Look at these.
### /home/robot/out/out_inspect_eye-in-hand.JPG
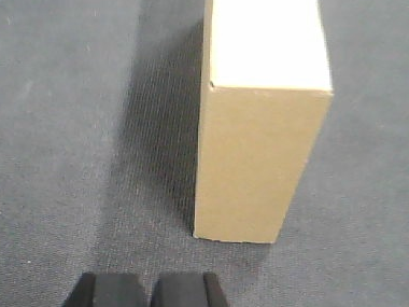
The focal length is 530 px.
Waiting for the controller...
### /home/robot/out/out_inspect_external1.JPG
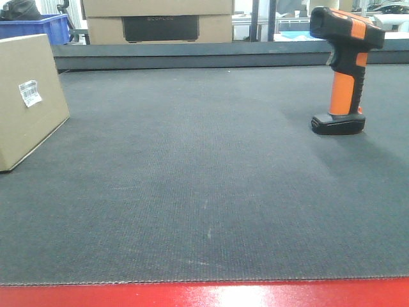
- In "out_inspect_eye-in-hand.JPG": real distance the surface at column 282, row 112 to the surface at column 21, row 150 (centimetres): 21.8
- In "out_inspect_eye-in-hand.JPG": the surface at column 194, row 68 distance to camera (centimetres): 44.8
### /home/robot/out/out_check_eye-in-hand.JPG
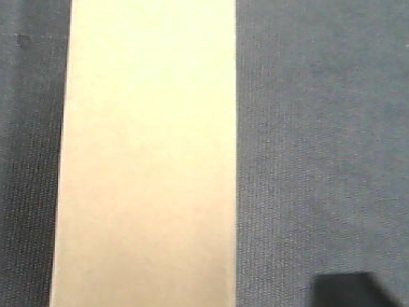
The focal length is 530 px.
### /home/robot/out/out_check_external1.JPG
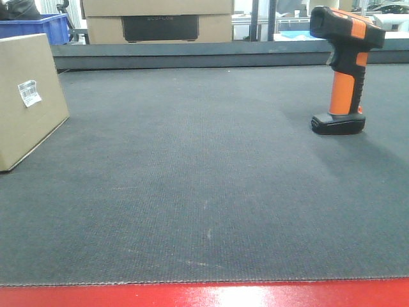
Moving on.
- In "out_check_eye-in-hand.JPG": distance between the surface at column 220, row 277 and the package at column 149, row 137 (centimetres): 4.0
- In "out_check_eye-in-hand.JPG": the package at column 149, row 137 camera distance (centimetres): 13.7
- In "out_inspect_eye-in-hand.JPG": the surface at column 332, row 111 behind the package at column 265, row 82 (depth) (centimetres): 20.3
